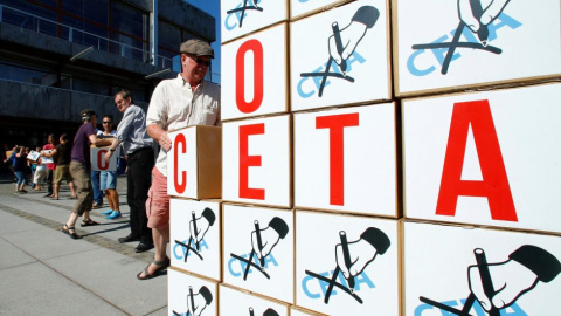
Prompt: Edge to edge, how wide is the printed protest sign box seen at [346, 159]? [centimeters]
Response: Maybe 40.6 centimeters.

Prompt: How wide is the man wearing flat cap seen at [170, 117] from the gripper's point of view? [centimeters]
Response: I'd say 51.1 centimeters.

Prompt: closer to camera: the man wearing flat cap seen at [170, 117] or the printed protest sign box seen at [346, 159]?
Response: That would be the printed protest sign box.

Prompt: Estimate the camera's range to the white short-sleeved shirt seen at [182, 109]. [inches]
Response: The depth is 104.0 inches.

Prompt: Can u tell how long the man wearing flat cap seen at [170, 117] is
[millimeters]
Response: Maybe 1723 millimeters.

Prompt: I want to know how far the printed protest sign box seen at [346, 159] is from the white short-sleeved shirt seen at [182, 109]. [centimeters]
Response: 152.7 centimeters

